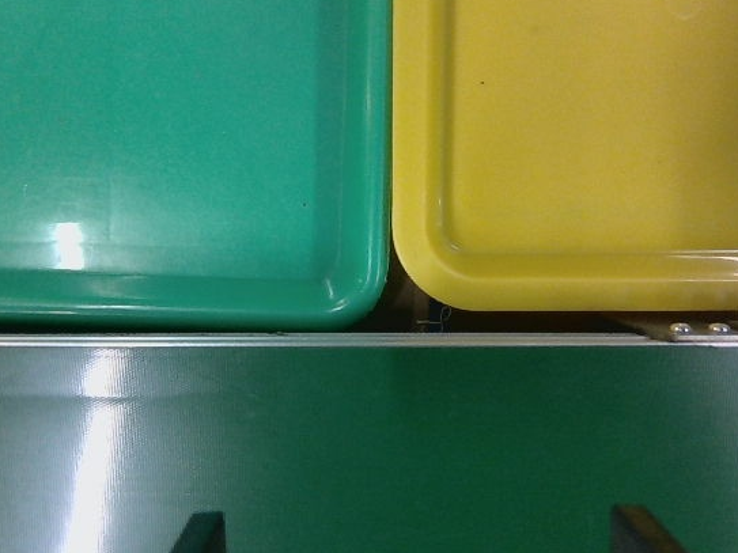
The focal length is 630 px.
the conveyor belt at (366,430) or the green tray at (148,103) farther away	the green tray
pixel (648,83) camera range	11.4 in
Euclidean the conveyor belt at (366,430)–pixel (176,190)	5.6 in
